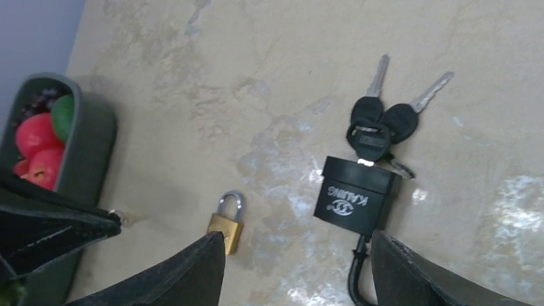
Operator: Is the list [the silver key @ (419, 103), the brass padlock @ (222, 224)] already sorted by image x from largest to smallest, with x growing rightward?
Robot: yes
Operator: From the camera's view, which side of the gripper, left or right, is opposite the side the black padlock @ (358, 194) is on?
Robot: left
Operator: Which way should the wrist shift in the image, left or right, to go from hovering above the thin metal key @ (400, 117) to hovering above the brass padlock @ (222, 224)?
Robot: left
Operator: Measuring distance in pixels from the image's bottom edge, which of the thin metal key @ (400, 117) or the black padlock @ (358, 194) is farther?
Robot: the thin metal key
